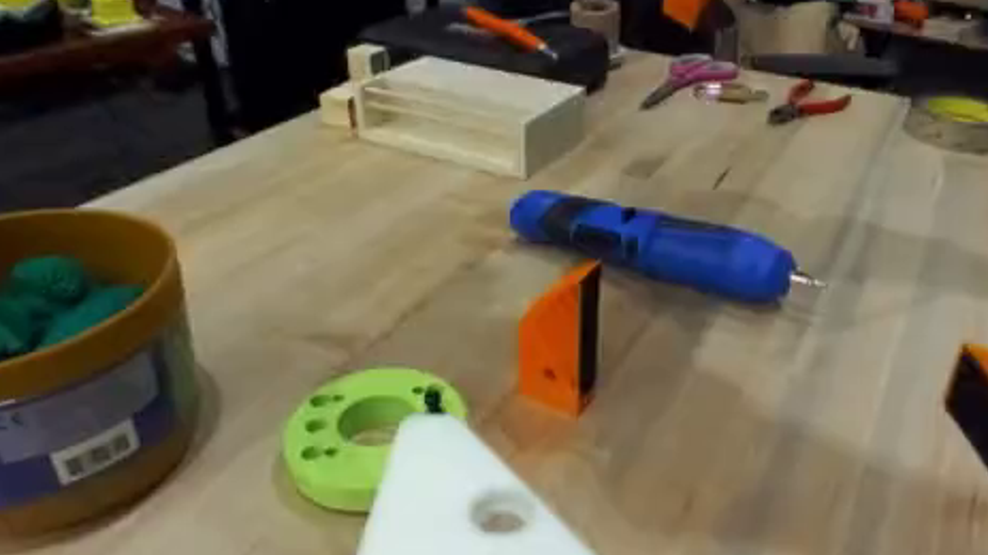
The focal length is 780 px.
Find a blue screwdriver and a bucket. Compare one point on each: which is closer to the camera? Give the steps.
Blue screwdriver: at (654, 248), depth ≈ 52.1 cm
Bucket: at (52, 378), depth ≈ 29.8 cm
Comparison: 29.8 < 52.1
Answer: bucket
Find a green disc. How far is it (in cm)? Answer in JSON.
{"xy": [365, 432], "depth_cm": 40.0}
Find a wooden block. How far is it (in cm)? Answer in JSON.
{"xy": [455, 109], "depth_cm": 69.1}
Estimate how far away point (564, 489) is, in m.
0.377
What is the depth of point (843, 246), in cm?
59.8
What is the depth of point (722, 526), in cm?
36.3
